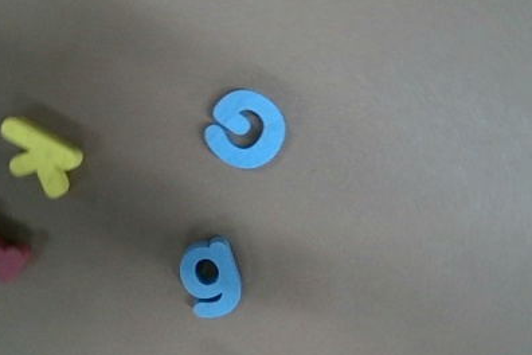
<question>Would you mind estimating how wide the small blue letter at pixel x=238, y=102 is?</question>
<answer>Looks like 1.2 inches.</answer>
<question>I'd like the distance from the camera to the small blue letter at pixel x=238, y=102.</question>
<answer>I'd say 8.4 inches.</answer>
